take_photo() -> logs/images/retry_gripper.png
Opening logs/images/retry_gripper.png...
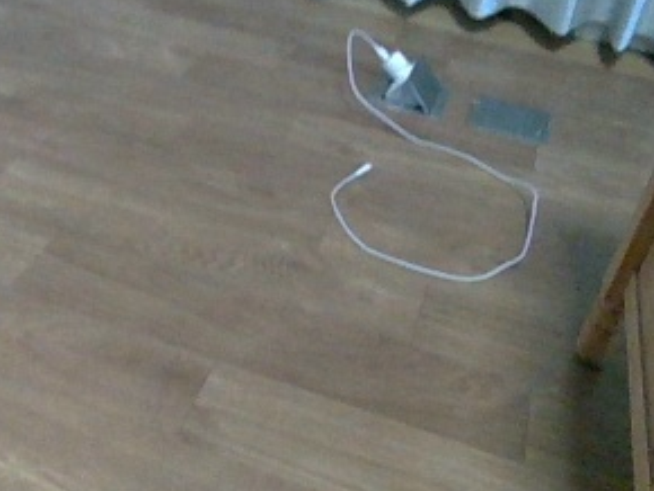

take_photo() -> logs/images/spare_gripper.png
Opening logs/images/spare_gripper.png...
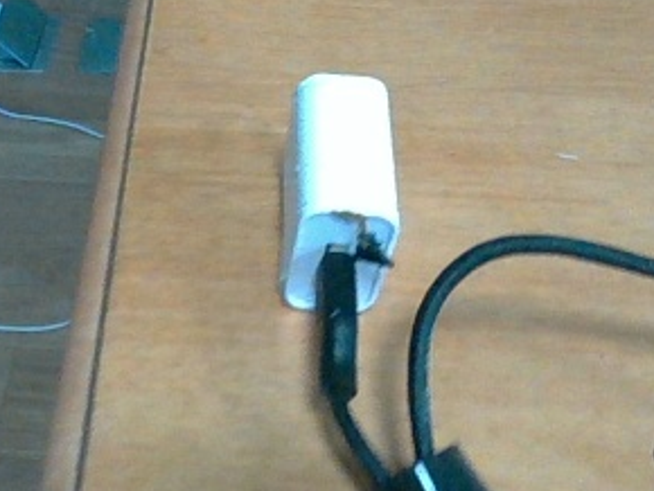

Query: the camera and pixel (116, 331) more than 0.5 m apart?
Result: No.
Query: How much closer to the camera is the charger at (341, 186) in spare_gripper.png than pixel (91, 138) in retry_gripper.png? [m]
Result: 1.00 m.
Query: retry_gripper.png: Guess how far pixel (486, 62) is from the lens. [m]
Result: Around 1.64 m.
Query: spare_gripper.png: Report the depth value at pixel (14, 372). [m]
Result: Around 0.80 m.
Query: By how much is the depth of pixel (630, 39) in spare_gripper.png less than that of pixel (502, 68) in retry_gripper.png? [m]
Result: 1.29 m.
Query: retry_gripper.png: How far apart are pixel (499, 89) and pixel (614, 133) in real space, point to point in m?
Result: Around 0.20 m.
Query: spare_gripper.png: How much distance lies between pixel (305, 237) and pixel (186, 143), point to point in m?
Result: Around 0.08 m.
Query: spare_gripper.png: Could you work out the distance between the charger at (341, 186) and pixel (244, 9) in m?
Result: Around 0.14 m.
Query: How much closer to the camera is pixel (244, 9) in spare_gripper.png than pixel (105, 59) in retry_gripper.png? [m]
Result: 1.09 m.
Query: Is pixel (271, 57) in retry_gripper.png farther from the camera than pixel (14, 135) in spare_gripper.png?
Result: Yes.
